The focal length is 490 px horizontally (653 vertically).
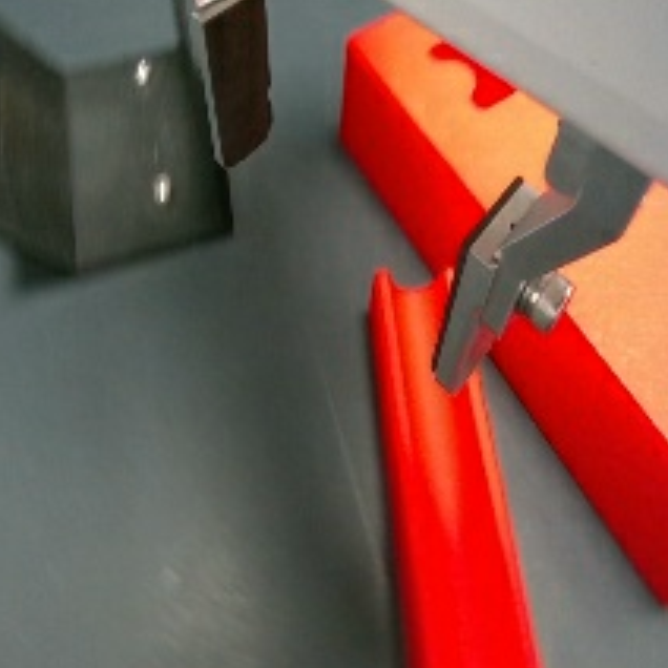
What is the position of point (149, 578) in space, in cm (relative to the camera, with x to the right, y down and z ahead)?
(-7.0, 7.0, 18.4)

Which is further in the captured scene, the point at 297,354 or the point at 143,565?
the point at 297,354

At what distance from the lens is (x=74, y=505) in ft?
0.63

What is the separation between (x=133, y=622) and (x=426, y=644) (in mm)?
106

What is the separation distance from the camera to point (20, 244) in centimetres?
21.1

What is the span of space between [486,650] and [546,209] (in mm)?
119

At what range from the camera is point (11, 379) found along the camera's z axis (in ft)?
0.70

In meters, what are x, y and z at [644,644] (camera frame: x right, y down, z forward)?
(0.118, 0.088, 0.190)

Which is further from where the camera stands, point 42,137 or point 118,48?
point 118,48

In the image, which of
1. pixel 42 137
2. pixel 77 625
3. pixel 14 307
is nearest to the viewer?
pixel 77 625

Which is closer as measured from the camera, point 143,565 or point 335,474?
point 143,565

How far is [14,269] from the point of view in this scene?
23.7cm

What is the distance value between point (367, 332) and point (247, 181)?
0.10m

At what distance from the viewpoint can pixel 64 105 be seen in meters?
0.28

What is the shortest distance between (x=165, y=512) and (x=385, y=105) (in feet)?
0.57

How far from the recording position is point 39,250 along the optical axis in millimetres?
218

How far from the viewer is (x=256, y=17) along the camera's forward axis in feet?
0.51

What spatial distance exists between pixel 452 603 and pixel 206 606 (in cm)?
9.0

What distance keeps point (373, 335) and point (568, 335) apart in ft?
0.27

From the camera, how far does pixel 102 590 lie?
7.13 inches

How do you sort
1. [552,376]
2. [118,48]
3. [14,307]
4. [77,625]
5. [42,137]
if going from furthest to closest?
[118,48], [42,137], [14,307], [552,376], [77,625]

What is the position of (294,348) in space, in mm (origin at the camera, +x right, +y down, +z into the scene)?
(-19, 5, 231)

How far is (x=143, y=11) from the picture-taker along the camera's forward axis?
0.33m
